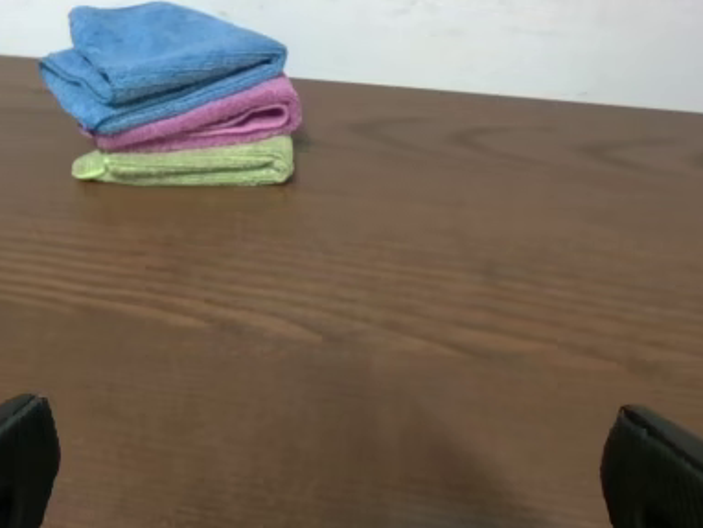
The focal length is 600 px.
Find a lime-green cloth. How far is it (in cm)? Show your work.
Location: (245, 164)
Edge pixels: (76, 176), (291, 159)
Apparent size = sqrt((291 - 76)**2 + (176 - 159)**2) = 216 px
Physical size ~ 15.5 cm
Depth = focal length * physical size / apparent size = 600 * 15.5 / 216 = 43.1 cm
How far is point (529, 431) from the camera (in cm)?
27.8
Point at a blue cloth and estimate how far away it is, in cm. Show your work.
Location: (161, 59)
Edge pixels: (48, 84), (241, 27)
Apparent size = sqrt((241 - 48)**2 + (84 - 27)**2) = 201 px
Physical size ~ 14.7 cm
Depth = focal length * physical size / apparent size = 600 * 14.7 / 201 = 43.9 cm
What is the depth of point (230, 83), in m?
0.435
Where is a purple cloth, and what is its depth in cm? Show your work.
Location: (254, 114)
Edge pixels: (134, 152), (299, 99)
Apparent size = sqrt((299 - 134)**2 + (152 - 99)**2) = 173 px
Physical size ~ 12.5 cm
Depth = focal length * physical size / apparent size = 600 * 12.5 / 173 = 43.4 cm
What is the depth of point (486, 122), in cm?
54.1
